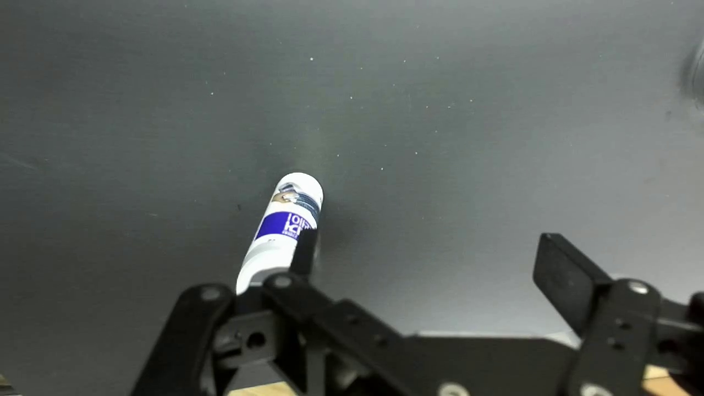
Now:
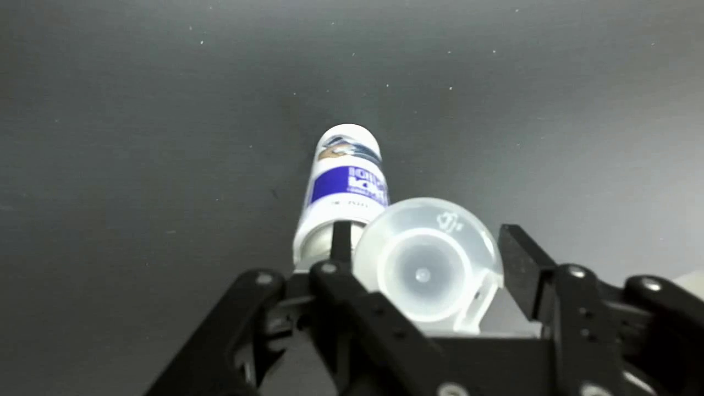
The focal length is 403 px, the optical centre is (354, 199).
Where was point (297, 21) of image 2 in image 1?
[283, 96]
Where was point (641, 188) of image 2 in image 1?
[505, 267]
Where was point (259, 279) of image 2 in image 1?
[205, 296]
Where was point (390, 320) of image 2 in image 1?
on the gripper
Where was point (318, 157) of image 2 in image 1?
[273, 197]
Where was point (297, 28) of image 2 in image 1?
[281, 100]
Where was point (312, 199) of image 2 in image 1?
[258, 235]
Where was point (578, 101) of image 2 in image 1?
[469, 197]
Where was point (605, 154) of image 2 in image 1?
[483, 237]
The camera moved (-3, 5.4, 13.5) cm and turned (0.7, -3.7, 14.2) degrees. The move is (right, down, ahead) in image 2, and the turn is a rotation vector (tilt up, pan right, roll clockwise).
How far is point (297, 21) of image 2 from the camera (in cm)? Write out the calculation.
Match in image 1: (283, 96)
Lens distortion: small
With the camera's turn undone = (283, 96) rotated by (-0.7, 3.7, -14.2) degrees = (287, 119)
Disparity in y = 119 - 21 = 98 px
Pixels from centre = 119 - 199 = -80 px
Depth = (focal length * move down - pixels from centre * move ahead) / disparity = (403 * 5.4 - (-80) * 13.5) / 98 = (2176.2 - (-1080)) / 98 = 3256.2 / 98 = 33.2 cm
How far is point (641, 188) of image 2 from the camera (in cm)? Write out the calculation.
Match in image 1: (505, 267)
Lens distortion: small
With the camera's turn undone = (505, 267) rotated by (-0.7, 3.7, -14.2) degrees = (549, 230)
Disparity in x = 549 - 641 = -92 px
Pixels from centre = 549 - 354 = 195 px
Depth = (focal length * move right - pixels from centre * move ahead) / disparity = (403 * (-3) - 195 * 13.5) / (-92) = (-1209 - 2632.5) / (-92) = -3841.5 / (-92) = 41.8 cm
